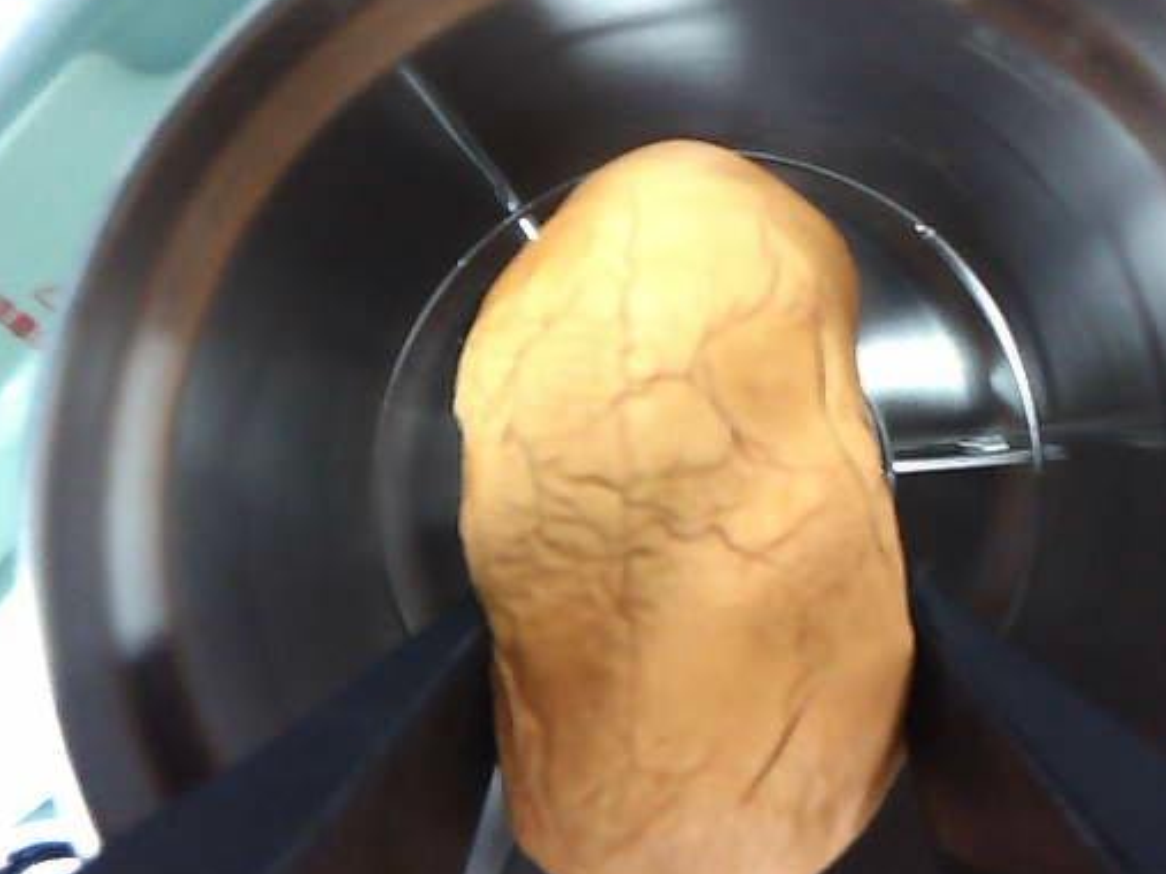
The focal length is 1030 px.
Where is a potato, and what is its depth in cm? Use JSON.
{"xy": [679, 578], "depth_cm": 9.8}
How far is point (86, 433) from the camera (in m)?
0.112
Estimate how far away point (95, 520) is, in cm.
11.4
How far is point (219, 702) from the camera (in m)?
0.125
